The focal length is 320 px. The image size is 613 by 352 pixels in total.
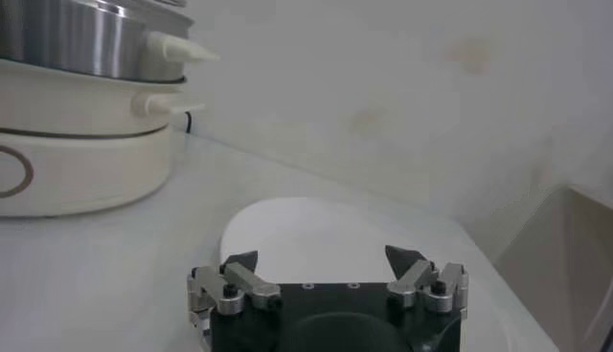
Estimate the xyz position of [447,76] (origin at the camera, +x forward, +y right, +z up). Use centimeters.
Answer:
(61.4, 27.1, 20.7)

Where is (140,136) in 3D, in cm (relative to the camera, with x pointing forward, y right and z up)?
(34.8, -18.7, 5.0)

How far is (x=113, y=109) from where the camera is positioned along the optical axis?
0.993 feet

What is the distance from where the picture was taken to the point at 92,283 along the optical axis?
26.1 cm

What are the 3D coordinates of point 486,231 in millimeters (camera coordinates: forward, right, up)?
(700, 396, -110)

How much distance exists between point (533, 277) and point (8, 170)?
3.040 feet

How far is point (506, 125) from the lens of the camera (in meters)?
0.63

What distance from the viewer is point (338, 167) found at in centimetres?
69.3

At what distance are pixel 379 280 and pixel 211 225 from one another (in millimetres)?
216

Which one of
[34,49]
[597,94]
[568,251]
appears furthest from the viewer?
[568,251]

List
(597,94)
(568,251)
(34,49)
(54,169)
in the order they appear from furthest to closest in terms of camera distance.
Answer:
(568,251), (597,94), (54,169), (34,49)

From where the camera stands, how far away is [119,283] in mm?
268

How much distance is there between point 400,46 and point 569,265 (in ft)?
1.99

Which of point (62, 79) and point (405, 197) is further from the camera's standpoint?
point (405, 197)

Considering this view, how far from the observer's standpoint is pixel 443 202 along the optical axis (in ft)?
2.27

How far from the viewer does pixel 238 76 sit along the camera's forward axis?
0.66 m

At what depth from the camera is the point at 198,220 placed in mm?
394

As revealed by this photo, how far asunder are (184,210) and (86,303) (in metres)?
0.17

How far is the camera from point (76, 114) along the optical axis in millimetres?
282

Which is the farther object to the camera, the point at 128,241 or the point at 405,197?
the point at 405,197

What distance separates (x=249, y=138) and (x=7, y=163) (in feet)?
1.48

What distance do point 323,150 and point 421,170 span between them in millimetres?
216

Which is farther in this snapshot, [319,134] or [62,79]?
[319,134]
